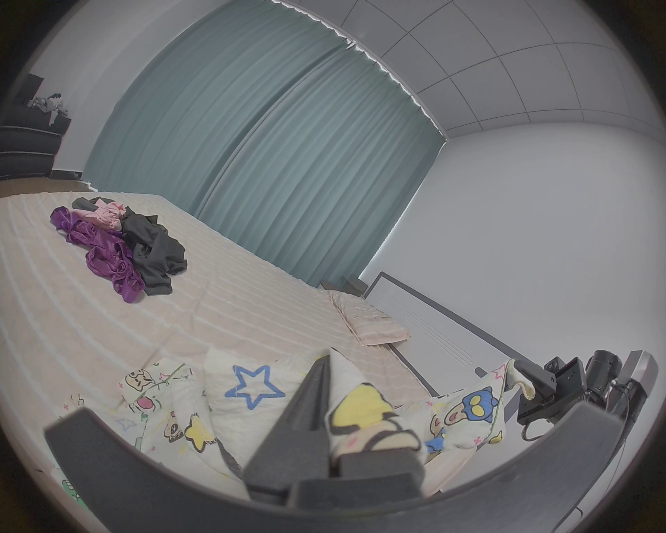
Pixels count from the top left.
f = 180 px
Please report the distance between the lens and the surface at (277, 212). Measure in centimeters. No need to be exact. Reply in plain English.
From the lens, the surface at (277, 212) is about 155 centimeters away.

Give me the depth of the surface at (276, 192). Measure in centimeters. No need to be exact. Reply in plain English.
From the lens, the surface at (276, 192) is about 150 centimeters away.

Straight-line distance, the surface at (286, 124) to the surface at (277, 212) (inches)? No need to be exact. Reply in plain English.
Measured point to point, the surface at (286, 124) and the surface at (277, 212) are 33 inches apart.

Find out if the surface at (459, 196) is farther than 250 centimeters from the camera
nope

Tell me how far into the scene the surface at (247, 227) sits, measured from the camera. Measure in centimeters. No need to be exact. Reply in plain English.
From the viewpoint of this photo, the surface at (247, 227) is 151 centimeters away.

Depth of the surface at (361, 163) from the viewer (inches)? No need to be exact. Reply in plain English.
The surface at (361, 163) appears at a camera distance of 65 inches.

